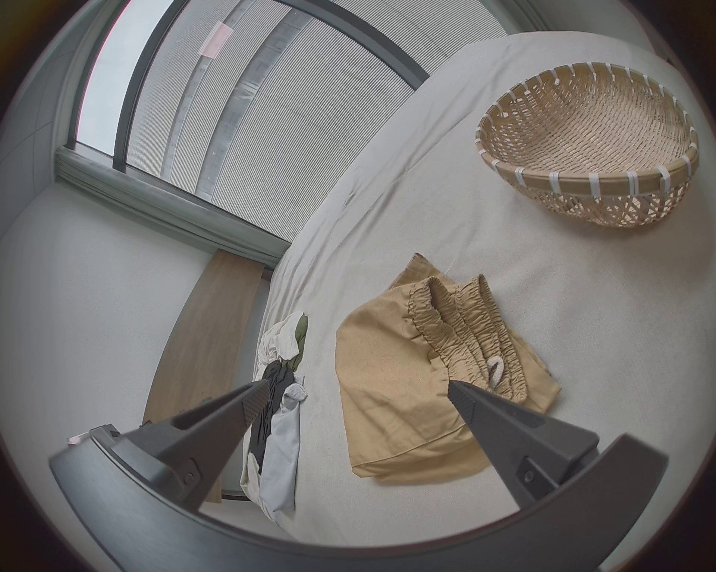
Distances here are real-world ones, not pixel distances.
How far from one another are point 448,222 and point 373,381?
24.9cm

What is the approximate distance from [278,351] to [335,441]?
0.371 metres

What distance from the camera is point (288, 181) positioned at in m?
1.113

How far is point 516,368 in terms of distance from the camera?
0.125 meters

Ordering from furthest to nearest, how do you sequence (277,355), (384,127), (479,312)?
(384,127) → (277,355) → (479,312)

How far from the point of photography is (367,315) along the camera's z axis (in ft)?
0.857

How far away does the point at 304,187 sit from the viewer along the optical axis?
3.780 ft

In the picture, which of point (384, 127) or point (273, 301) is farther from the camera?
point (273, 301)

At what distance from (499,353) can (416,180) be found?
376 millimetres

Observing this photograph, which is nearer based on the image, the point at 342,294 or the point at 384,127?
the point at 342,294

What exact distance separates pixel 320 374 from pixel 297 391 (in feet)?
0.308

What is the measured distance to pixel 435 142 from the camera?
37.4 centimetres

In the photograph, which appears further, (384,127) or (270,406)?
(384,127)

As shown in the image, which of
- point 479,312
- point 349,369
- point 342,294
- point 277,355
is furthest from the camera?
point 277,355

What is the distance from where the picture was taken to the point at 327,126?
2.975 ft

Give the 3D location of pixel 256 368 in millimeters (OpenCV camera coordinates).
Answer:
(-519, 422, 880)

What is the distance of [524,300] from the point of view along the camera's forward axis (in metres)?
0.150

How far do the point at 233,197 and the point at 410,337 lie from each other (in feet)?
4.835

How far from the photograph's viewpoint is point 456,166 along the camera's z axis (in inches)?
11.57

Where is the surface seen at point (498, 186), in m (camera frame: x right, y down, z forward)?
(0.196, -0.138, 0.212)

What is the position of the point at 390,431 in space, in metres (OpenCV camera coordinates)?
(0.033, 0.144, 0.164)

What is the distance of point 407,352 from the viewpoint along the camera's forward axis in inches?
7.95

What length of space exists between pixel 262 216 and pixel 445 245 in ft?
4.463
